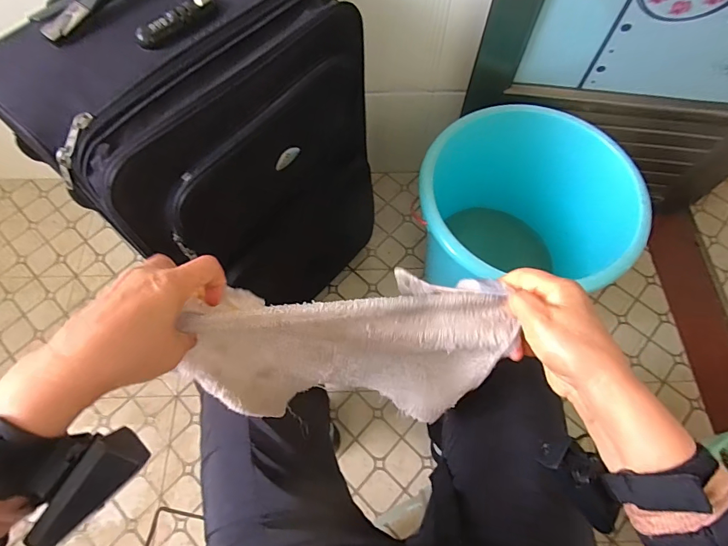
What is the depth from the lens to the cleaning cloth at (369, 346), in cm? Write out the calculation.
Edge pixels: (179, 322), (520, 335)
Physical size across the line of sight ≈ 34.3 cm
Apparent size = sqrt((520 - 179)^2 + (335 - 322)^2) = 341 px
Focal length ≈ 410 px
Distance = focal length * physical size / apparent size = 410 * 34.3 / 341 = 41.2 cm
